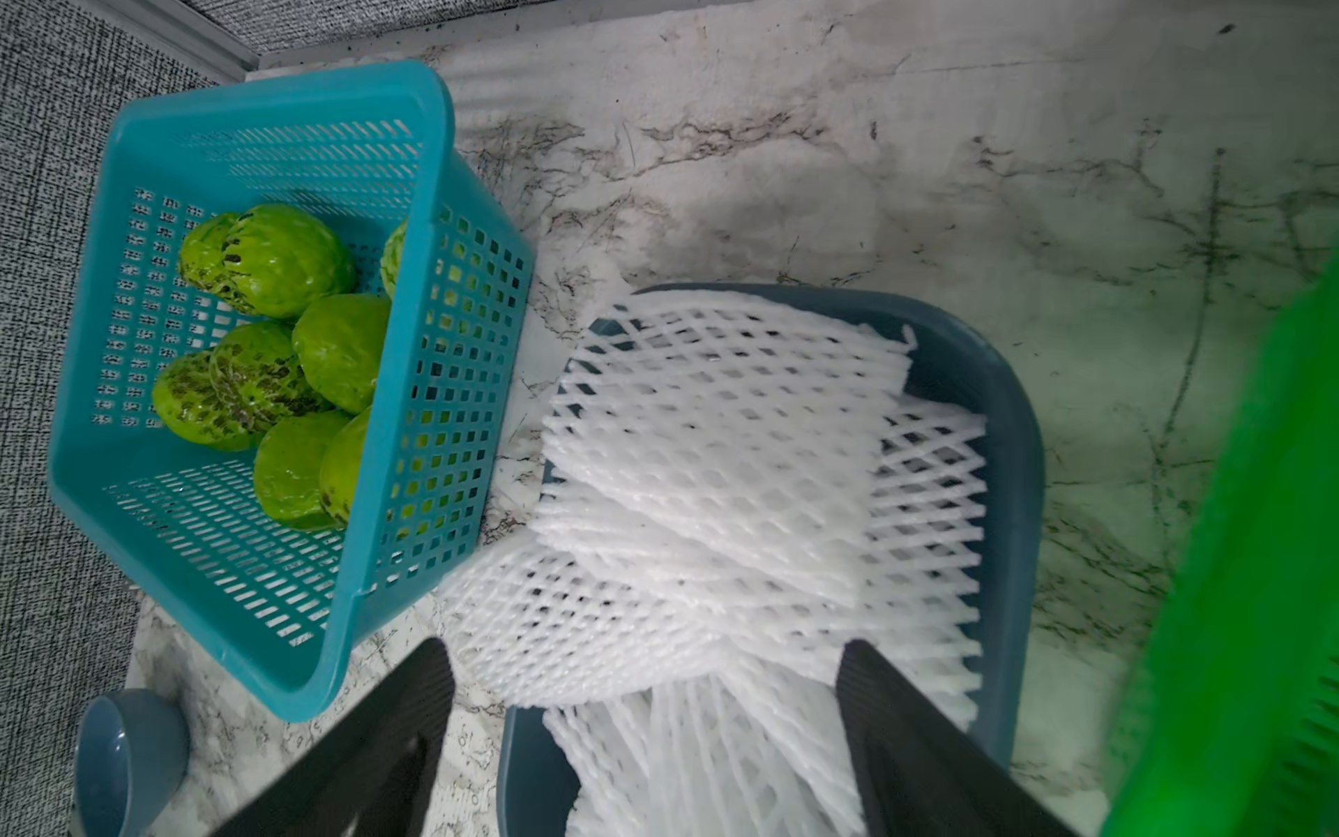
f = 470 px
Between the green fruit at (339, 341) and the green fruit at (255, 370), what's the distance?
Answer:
91 mm.
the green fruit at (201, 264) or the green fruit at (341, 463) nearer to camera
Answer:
The green fruit at (341, 463).
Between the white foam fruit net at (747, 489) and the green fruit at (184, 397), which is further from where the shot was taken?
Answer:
The green fruit.
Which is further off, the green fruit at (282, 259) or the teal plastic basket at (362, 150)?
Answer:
The green fruit.
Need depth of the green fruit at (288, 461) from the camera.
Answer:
271 mm.
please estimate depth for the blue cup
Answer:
385 mm.
